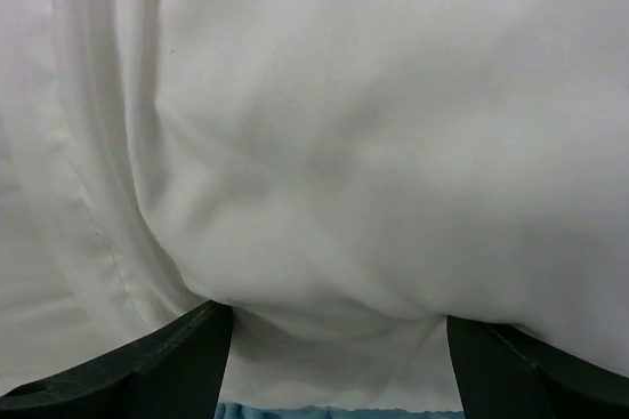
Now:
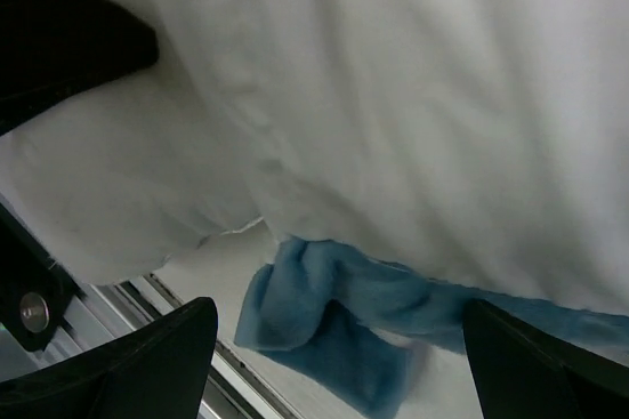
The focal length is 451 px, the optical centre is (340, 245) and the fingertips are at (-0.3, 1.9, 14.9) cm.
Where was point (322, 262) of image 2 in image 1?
[253, 415]
